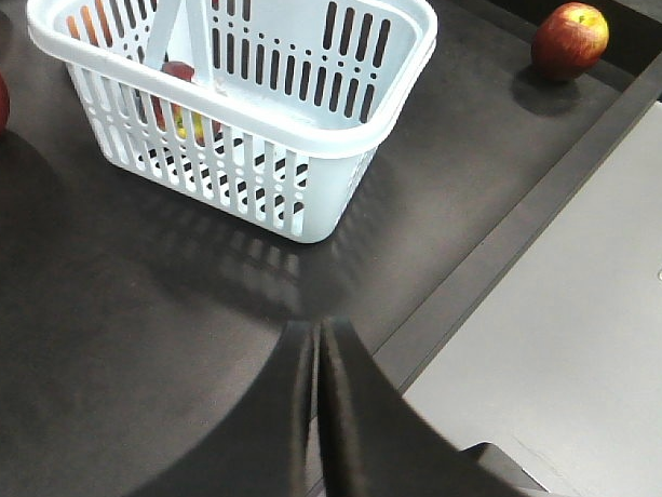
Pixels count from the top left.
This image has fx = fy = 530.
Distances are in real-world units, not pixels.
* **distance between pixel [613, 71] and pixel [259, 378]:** 71.0cm.
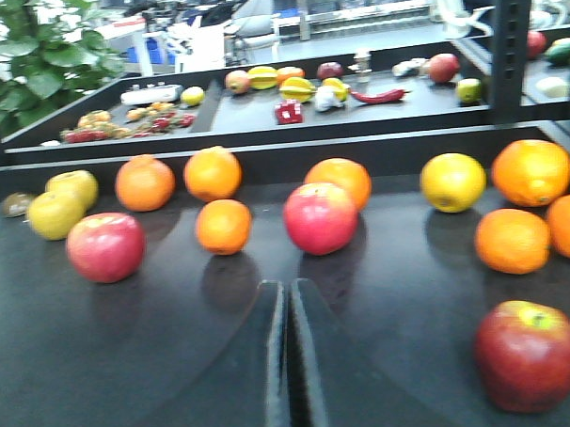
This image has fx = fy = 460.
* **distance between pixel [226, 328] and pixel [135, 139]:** 61.0cm.
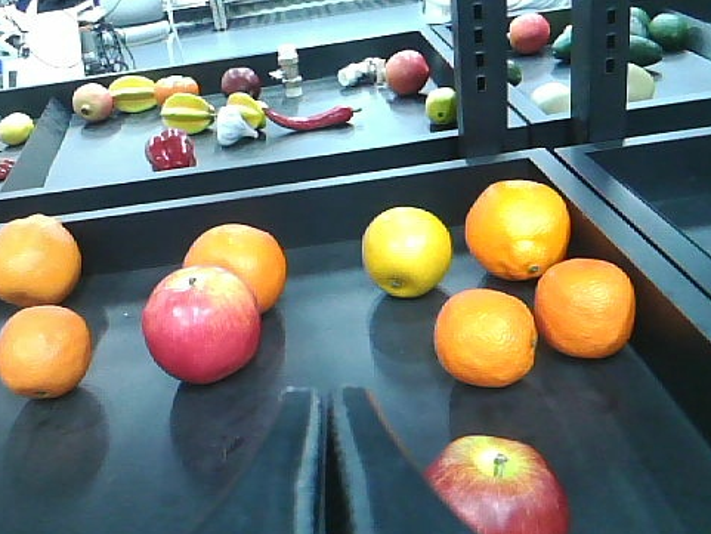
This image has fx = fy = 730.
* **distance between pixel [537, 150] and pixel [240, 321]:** 41.6cm.
